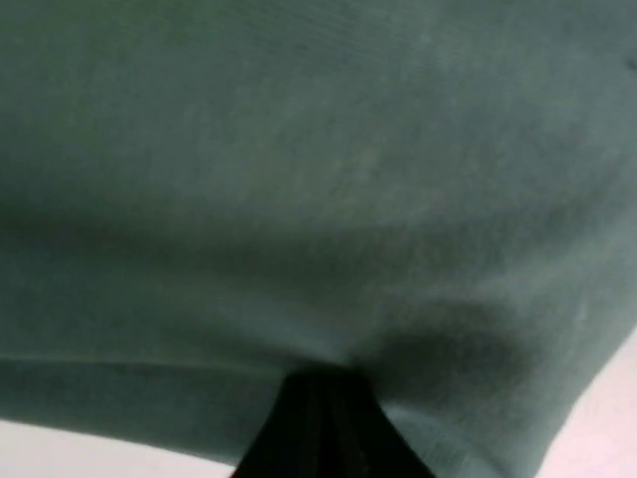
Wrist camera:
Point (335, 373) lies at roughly 11.6 centimeters from the camera.
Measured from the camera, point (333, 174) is 10.4 centimeters away.
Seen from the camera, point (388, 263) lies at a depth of 10.6 centimeters.
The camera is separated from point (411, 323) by 11.0 centimeters.
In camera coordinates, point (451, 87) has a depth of 10.1 centimeters.
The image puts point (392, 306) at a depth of 10.9 centimeters.
